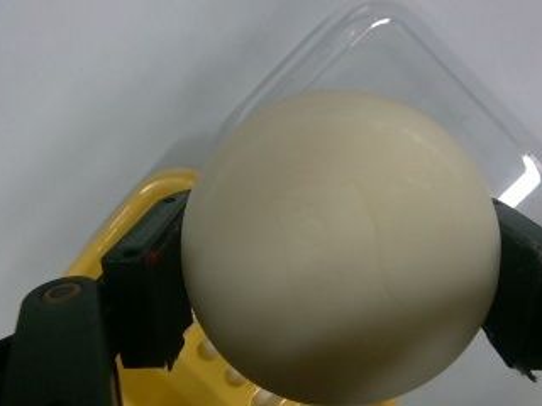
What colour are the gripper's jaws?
The gripper's jaws are black.

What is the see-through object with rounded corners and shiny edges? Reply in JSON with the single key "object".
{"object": "clear plastic tray or container"}

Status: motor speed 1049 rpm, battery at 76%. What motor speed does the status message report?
1049 rpm

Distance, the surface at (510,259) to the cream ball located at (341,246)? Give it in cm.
They're about 3.7 cm apart.

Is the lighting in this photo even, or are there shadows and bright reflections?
The lighting is uneven, with soft shadows and a few bright reflections.

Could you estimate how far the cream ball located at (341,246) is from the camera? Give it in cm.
The depth is 6.9 cm.

